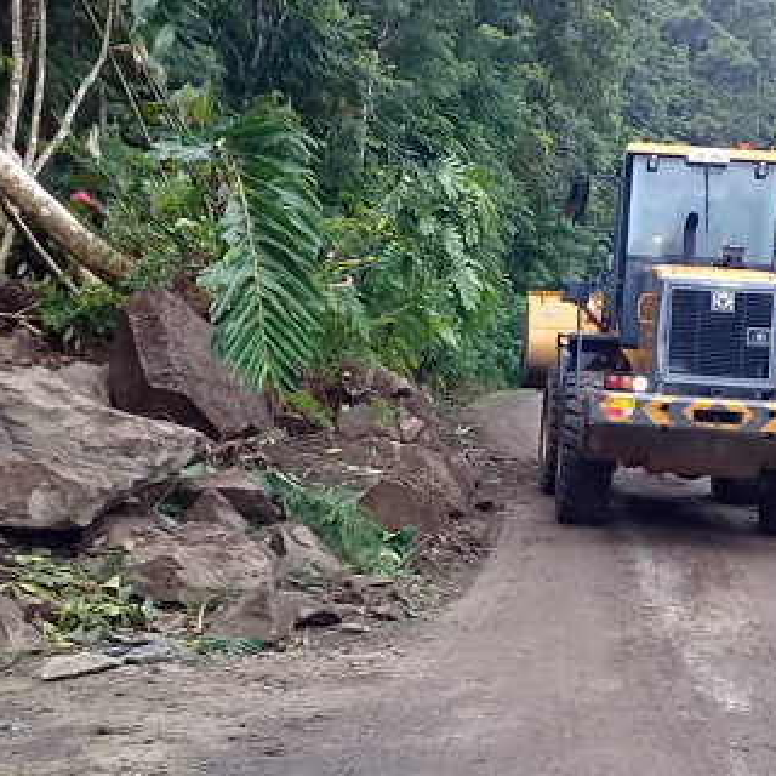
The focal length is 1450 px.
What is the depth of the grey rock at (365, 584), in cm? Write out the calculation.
Edge pixels: (343, 582), (394, 582)
Real size: about 32.2 cm
Size in pixels = 394 - 343 = 51 px
Depth = focal length * real size / size in pixels = 1450 * 32.2 / 51 = 915.5 cm
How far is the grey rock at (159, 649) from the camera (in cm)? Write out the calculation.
Edge pixels: (121, 656), (187, 647)
Real size: about 33.5 cm
Size in pixels = sqrt((187 - 121)^2 + (656 - 647)^2) = 67 px
Depth = focal length * real size / size in pixels = 1450 * 33.5 / 67 = 725.0 cm
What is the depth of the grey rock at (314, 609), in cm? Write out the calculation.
Edge pixels: (289, 610), (347, 610)
Real size: about 32.9 cm
Size in pixels = 347 - 289 = 58 px
Depth = focal length * real size / size in pixels = 1450 * 32.9 / 58 = 822.5 cm
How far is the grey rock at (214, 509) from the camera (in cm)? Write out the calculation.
Edge pixels: (186, 511), (249, 527)
Real size: about 40.0 cm
Size in pixels = sqrt((249 - 186)^2 + (527 - 511)^2) = 65 px
Depth = focal length * real size / size in pixels = 1450 * 40.0 / 65 = 892.3 cm
